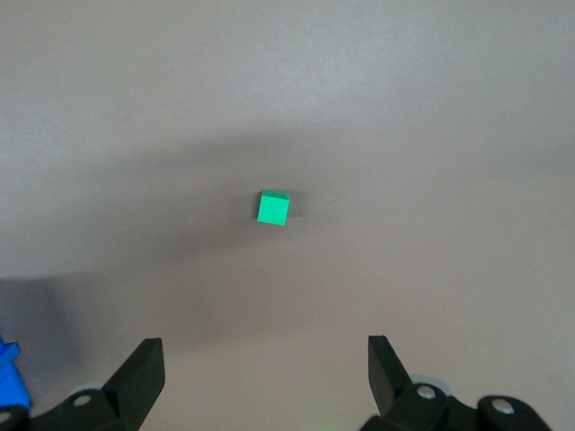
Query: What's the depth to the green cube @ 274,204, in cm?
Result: Roughly 45.5 cm.
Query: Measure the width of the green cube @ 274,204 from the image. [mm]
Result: My estimate is 36 mm.
